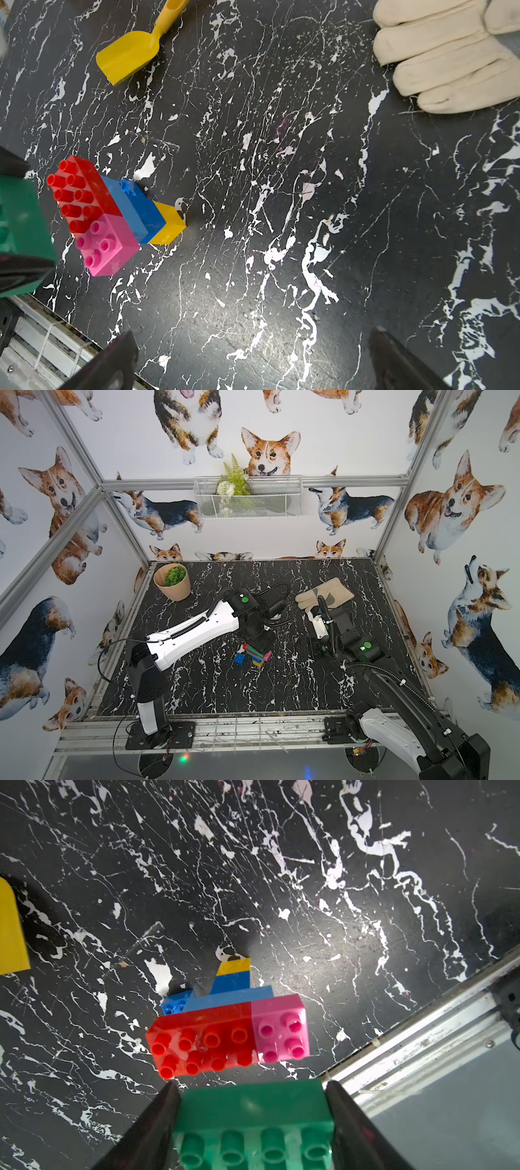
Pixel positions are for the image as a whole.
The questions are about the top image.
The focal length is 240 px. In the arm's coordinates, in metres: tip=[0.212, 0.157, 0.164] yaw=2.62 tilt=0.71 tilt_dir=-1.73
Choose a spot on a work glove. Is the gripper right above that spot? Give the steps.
Work glove: pixel (458, 59)
Where the gripper would land: (303, 291)
Offset right in the image ≈ 0.149 m
Offset up in the image ≈ 0.199 m
Image right, in the arm's axes = (cos(yaw), sin(yaw)) = (cos(2.62), sin(2.62)) = (-0.867, 0.498)
Image up, in the arm's axes = (-sin(yaw), cos(yaw)) = (-0.498, -0.867)
Move = offset right * image right + offset up * image up = 0.149 * (-0.867, 0.498) + 0.199 * (-0.498, -0.867) = (-0.228, -0.098) m
Target = tip + move = (0.212, 0.157) + (-0.228, -0.098) = (-0.016, 0.059) m
Distance to move = sqrt((-0.228)^2 + (-0.098)^2) = 0.248 m
Lined up (within 0.02 m)? 0.248 >= 0.02, so no
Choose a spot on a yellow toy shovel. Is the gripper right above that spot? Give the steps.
Yellow toy shovel: pixel (128, 56)
Where the gripper would land: (303, 291)
Offset right in the image ≈ -0.231 m
Offset up in the image ≈ 0.289 m
Image right, in the arm's axes = (cos(yaw), sin(yaw)) = (cos(2.62), sin(2.62)) = (-0.867, 0.498)
Image up, in the arm's axes = (-sin(yaw), cos(yaw)) = (-0.498, -0.867)
Move = offset right * image right + offset up * image up = -0.231 * (-0.867, 0.498) + 0.289 * (-0.498, -0.867) = (0.056, -0.366) m
Target = tip + move = (0.212, 0.157) + (0.056, -0.366) = (0.268, -0.209) m
Distance to move = sqrt(0.056^2 + (-0.366)^2) = 0.370 m
Lined up (within 0.02 m)? 0.370 >= 0.02, so no
